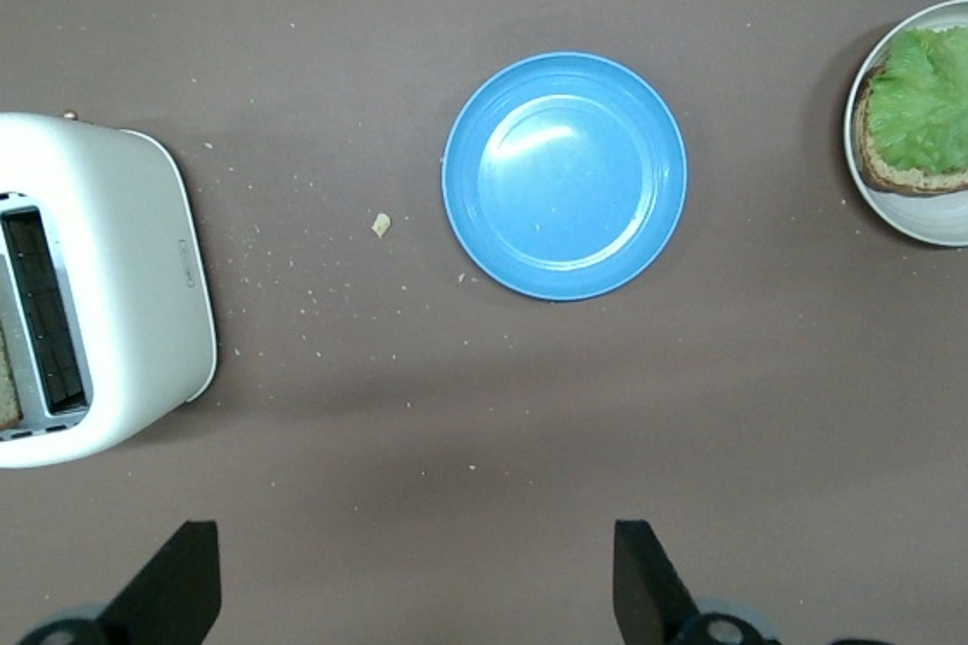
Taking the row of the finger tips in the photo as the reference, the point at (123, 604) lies below it.
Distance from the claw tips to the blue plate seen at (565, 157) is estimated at 43.3 cm.
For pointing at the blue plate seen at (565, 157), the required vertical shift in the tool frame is up.
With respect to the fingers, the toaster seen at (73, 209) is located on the left.
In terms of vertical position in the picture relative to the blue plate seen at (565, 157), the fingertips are further down.
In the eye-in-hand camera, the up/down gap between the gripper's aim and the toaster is 8.5 cm up.
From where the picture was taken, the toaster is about 40.4 cm away.
